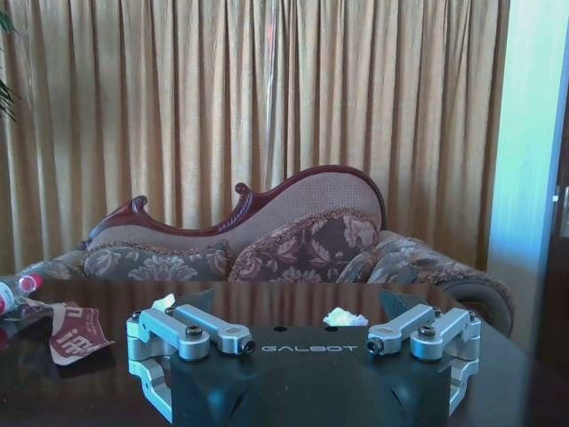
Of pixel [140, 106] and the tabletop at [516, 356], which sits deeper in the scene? Probably pixel [140, 106].
